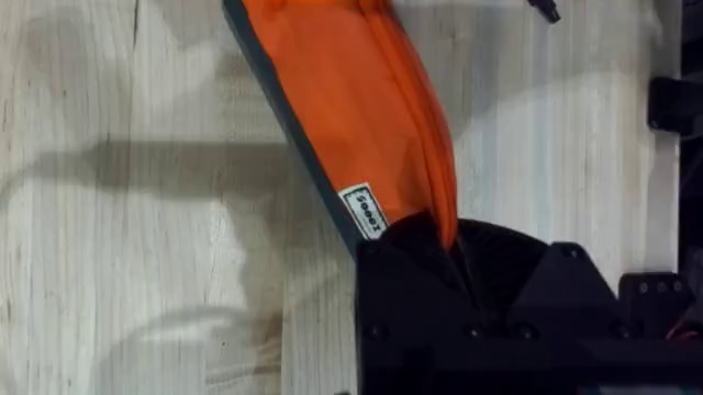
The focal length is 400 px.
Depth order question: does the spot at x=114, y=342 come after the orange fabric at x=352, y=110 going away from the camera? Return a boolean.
true
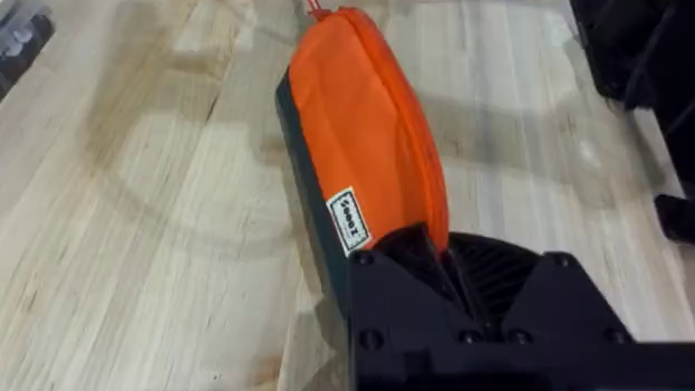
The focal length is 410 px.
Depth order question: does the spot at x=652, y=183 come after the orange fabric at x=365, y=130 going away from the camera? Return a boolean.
true
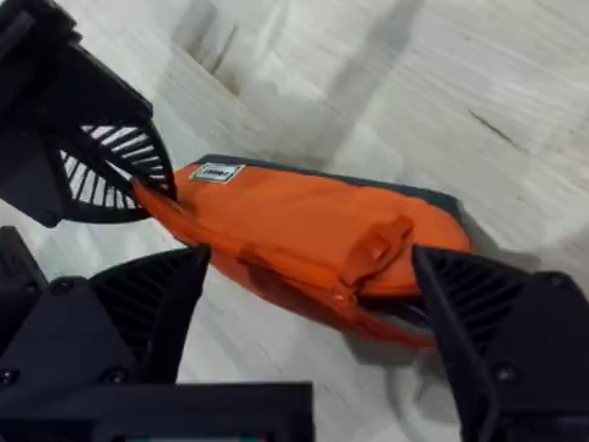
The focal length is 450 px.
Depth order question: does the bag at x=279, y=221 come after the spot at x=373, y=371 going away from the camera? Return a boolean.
false
